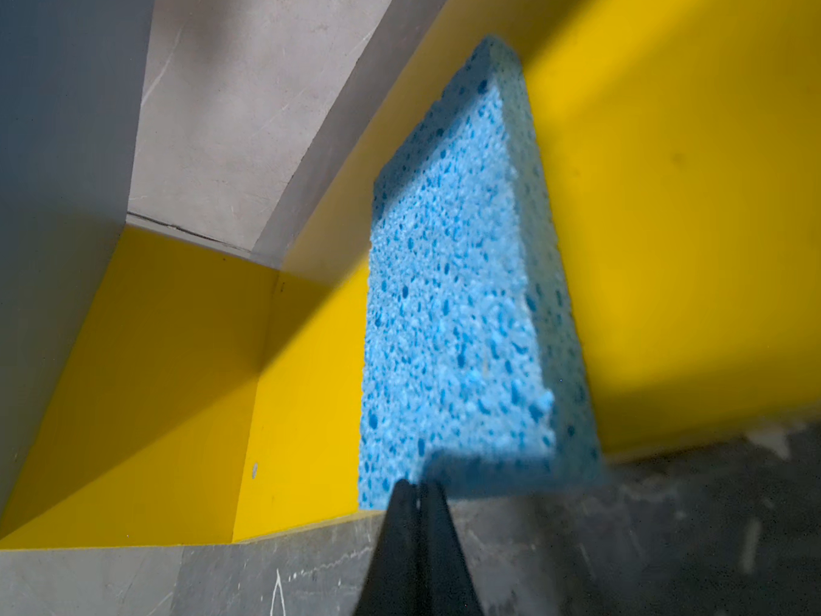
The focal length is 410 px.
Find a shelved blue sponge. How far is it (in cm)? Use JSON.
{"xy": [476, 410], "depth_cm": 8.8}
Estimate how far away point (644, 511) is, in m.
0.079
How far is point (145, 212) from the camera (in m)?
0.623
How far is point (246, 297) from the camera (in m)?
0.345
